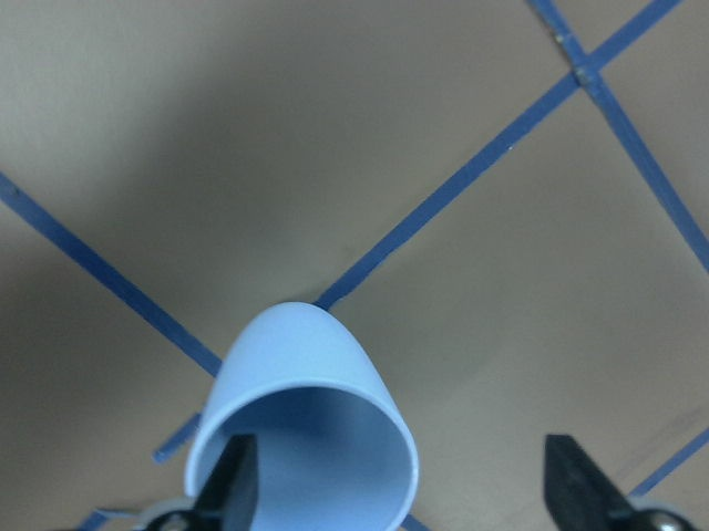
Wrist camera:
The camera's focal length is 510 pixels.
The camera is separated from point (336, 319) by 27.4 centimetres.
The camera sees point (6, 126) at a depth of 23.3 centimetres.
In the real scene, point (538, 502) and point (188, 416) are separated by 23.1 centimetres, point to point.
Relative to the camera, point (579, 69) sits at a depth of 26.3 centimetres.
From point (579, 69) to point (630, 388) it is 19.7 centimetres.
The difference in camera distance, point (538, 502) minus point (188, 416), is 5.2 centimetres.
